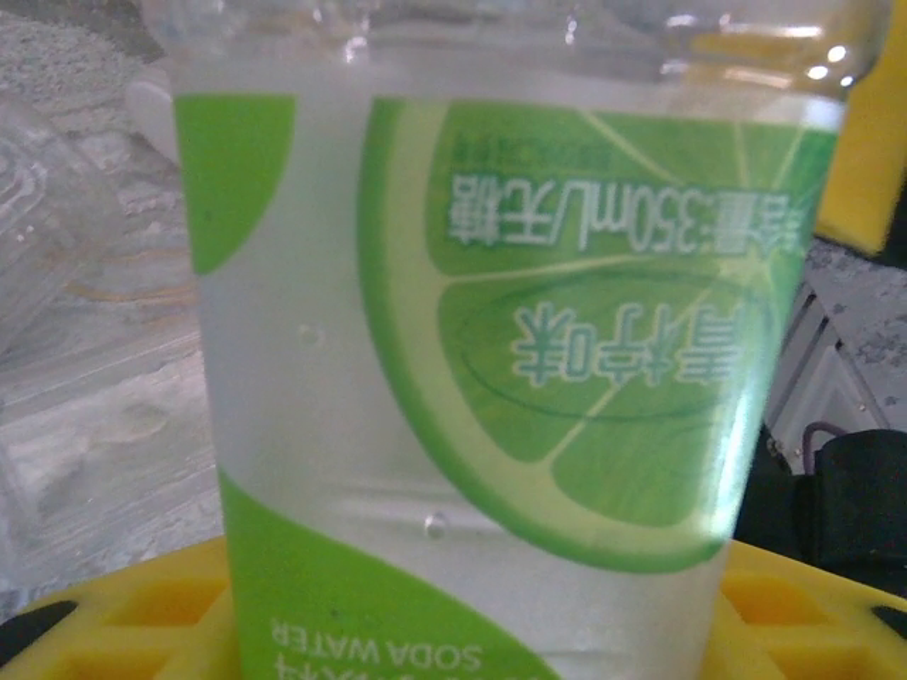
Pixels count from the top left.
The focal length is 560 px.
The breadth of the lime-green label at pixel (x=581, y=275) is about 41 millimetres.
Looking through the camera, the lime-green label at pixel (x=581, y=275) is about 50 millimetres away.
